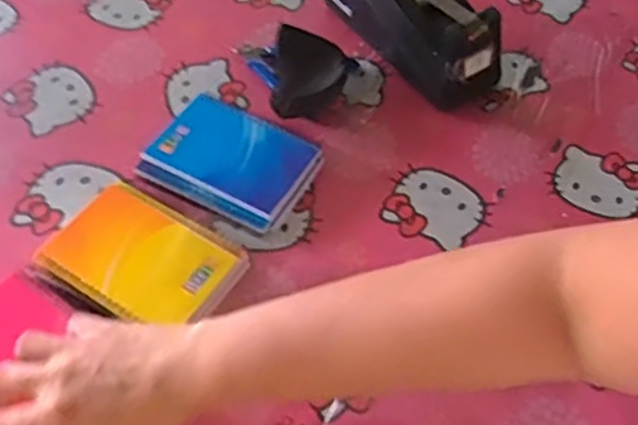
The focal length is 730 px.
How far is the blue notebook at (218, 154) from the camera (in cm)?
62.7
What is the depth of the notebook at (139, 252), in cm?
55.9
